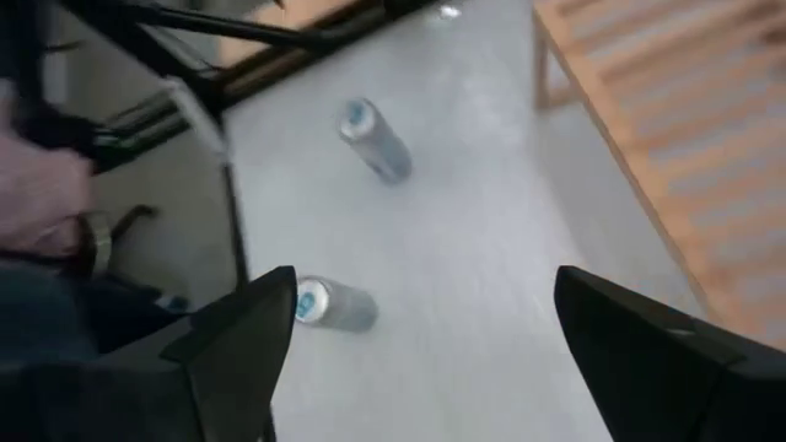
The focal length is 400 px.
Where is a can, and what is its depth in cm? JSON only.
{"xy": [337, 307], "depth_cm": 39.4}
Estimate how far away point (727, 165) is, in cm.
28.4
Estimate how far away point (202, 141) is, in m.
0.70
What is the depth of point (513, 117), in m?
0.53
